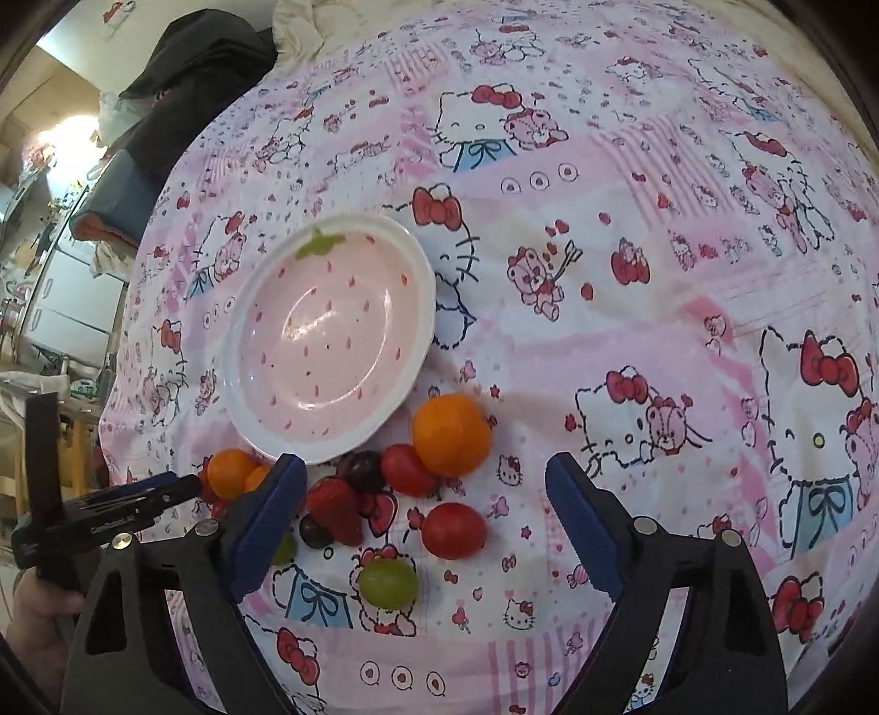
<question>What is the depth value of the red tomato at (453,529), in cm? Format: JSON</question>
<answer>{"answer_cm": 15.7}</answer>
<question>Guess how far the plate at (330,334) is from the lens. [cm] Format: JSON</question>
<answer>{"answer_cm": 25.7}</answer>
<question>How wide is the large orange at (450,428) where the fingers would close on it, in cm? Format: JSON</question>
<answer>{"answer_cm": 4.0}</answer>
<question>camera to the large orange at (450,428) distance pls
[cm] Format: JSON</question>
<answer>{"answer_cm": 16.8}</answer>
